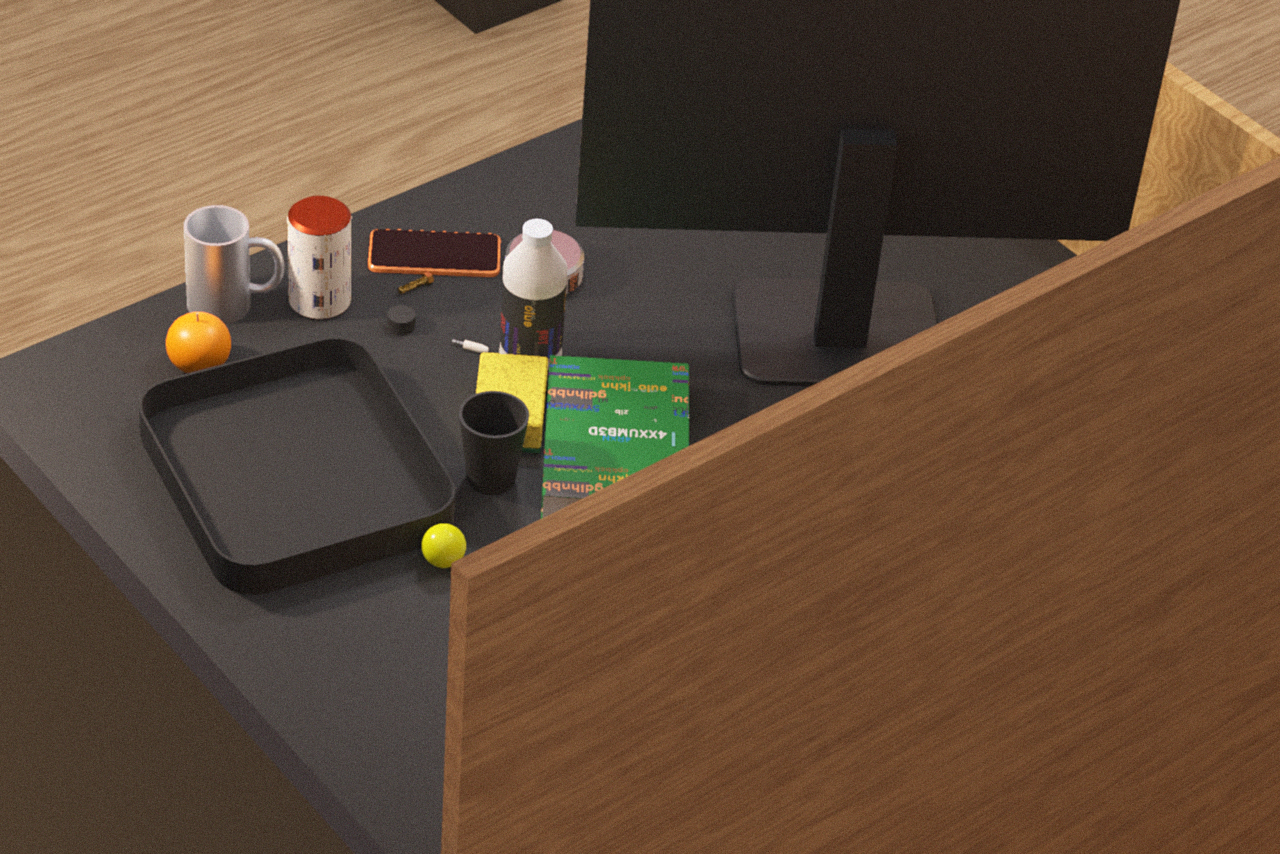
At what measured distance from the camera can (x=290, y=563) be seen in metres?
2.899

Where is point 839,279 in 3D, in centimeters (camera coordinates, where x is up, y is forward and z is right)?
(15.4, 316.1, 20.9)

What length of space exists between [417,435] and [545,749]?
79.2cm

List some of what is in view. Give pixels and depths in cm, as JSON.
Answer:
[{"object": "phone", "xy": [434, 253], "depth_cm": 329.9}, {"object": "can", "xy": [319, 257], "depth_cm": 315.4}]

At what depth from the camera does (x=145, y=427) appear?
3.023m

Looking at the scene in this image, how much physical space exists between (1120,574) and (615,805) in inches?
23.55

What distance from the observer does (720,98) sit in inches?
119.30

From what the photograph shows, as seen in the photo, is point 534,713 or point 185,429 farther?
point 185,429

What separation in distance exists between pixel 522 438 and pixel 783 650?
24.28 inches

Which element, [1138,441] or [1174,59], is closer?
[1138,441]

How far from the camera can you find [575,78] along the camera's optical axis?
16.613ft

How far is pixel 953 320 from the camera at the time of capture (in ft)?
7.727

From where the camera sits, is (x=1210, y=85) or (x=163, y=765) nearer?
(x=163, y=765)

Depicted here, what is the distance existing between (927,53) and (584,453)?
52.6 cm

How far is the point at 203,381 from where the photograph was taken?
3090mm

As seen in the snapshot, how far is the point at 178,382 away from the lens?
3.075 meters

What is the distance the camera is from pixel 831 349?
3.221 m

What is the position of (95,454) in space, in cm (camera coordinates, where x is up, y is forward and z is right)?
(-2.8, 303.9, -54.8)
